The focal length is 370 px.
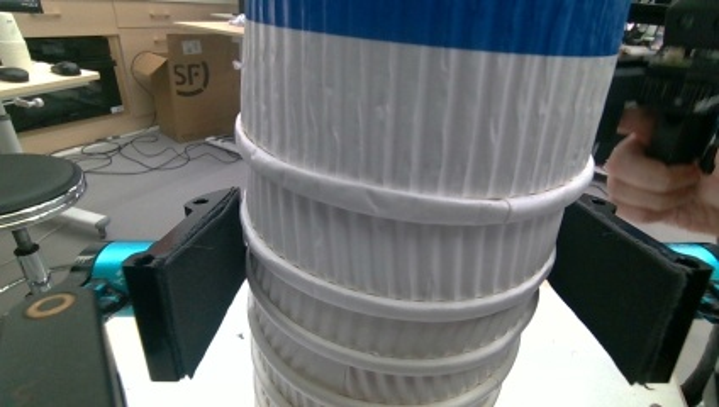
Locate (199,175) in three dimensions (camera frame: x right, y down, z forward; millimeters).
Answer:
(-889, -154, 2035)

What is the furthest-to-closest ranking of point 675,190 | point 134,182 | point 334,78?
1. point 134,182
2. point 675,190
3. point 334,78

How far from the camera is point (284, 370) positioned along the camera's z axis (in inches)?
3.06

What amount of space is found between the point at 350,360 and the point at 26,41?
266.4 cm

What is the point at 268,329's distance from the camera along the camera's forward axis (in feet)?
0.261

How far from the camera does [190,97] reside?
2.335 meters

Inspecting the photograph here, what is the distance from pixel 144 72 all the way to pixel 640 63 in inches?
101.76

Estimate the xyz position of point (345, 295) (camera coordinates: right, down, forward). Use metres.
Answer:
(-0.002, 0.015, 0.061)

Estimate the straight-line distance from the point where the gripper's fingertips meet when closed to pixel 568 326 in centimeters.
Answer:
43.2

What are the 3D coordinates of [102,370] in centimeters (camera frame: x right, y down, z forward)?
(-3.4, 2.2, 4.8)

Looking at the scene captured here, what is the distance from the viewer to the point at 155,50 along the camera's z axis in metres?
2.403

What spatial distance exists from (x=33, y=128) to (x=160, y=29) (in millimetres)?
950

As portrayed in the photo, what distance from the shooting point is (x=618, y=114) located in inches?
9.89

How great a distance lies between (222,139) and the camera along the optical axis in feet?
8.056

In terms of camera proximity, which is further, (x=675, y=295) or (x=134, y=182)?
(x=134, y=182)

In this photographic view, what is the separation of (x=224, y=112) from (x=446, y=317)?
2.720 metres

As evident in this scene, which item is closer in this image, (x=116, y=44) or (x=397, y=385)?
(x=397, y=385)

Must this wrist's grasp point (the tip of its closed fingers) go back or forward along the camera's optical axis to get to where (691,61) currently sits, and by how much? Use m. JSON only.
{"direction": "forward", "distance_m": 0.110}

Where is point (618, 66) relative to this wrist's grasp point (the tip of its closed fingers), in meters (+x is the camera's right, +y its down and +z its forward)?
(0.163, -0.099, 0.131)

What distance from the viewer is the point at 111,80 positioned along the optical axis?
2283 millimetres

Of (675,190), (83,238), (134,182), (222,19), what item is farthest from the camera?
(222,19)

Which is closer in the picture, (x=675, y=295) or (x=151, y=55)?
(x=675, y=295)

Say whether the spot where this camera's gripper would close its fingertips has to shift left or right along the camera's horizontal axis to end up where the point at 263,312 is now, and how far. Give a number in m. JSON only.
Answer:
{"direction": "left", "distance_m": 0.030}

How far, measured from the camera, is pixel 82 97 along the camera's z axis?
2187mm

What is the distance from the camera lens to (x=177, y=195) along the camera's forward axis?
1.825 meters

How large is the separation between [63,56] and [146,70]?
0.405 meters

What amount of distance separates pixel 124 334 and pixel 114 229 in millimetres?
1409
